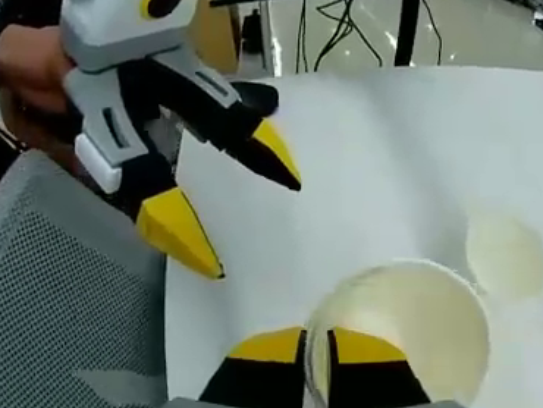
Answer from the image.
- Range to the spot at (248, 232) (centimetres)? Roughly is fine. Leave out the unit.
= 30
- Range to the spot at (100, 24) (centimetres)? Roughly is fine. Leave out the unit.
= 11
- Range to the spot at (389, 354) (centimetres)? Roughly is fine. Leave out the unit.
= 8
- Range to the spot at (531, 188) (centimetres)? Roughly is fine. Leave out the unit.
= 28
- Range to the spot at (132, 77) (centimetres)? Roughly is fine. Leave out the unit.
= 16
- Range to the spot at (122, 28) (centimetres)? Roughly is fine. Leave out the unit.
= 12
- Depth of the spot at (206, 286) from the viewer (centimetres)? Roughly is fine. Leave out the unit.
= 27
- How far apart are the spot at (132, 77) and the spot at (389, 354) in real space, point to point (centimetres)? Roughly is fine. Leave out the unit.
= 19
